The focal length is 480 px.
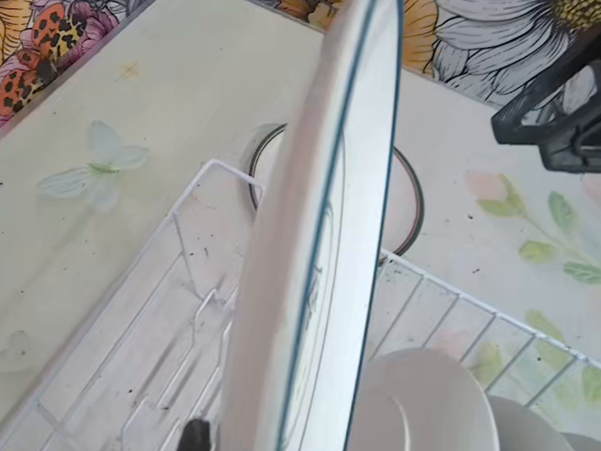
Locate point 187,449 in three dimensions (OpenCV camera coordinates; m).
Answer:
(-0.021, 0.036, 0.087)

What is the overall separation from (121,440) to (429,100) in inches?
19.30

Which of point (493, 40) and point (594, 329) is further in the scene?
point (493, 40)

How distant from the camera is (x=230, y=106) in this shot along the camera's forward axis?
555mm

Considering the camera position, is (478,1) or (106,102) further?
(478,1)

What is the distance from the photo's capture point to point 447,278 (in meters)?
0.499

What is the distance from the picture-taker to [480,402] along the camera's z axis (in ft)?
0.925

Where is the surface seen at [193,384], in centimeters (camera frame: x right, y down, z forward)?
(-9.1, 12.0, 39.9)

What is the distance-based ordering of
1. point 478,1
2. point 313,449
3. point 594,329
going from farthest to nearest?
1. point 478,1
2. point 594,329
3. point 313,449

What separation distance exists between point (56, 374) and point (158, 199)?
17.7 centimetres

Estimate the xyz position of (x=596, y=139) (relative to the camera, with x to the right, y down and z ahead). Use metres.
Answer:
(0.131, -0.038, 0.240)

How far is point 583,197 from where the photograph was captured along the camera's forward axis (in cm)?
58.5

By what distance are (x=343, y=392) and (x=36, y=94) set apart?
526 mm

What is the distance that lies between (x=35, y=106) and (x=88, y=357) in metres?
0.289

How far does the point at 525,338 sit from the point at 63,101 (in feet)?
1.717

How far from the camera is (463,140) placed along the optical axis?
596 mm

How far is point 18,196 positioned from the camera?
1.460 ft

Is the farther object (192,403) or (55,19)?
(55,19)

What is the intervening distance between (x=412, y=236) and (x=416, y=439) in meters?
0.245

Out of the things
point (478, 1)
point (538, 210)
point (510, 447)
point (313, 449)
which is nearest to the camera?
point (313, 449)

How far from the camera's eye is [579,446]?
330mm

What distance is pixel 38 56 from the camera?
0.505 metres

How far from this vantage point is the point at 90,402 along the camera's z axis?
1.231 ft
